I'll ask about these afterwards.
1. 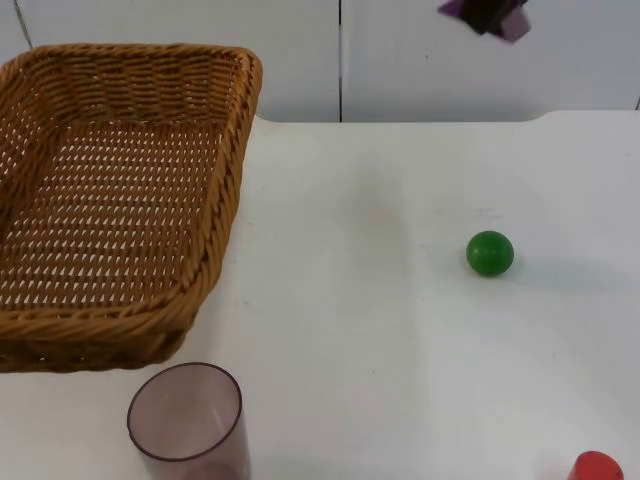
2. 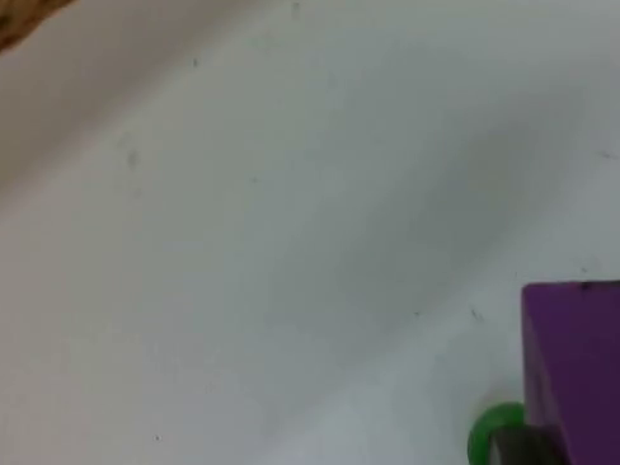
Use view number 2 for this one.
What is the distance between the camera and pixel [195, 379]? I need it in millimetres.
378mm.
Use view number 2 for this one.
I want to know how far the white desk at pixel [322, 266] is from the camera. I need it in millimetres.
390mm.
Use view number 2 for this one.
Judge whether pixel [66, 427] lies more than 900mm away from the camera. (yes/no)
No.
